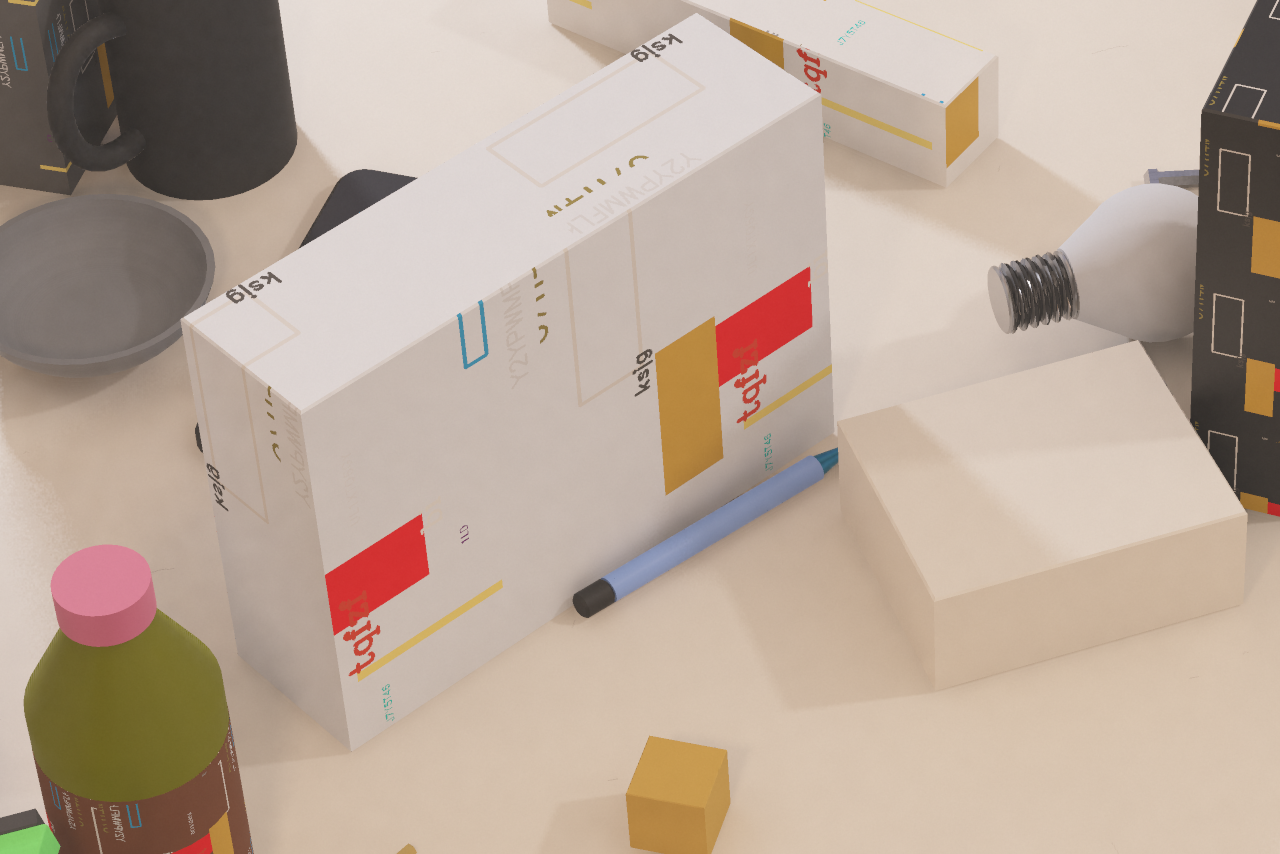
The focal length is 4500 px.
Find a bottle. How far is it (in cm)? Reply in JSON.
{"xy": [131, 721], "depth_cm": 134.7}
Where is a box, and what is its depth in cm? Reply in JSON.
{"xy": [516, 375], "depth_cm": 145.7}
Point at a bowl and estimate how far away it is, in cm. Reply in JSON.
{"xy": [98, 283], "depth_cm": 167.4}
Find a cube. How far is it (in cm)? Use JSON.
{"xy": [678, 797], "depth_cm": 144.2}
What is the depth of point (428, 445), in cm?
144.4
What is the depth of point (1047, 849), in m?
1.452
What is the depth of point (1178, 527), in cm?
149.2
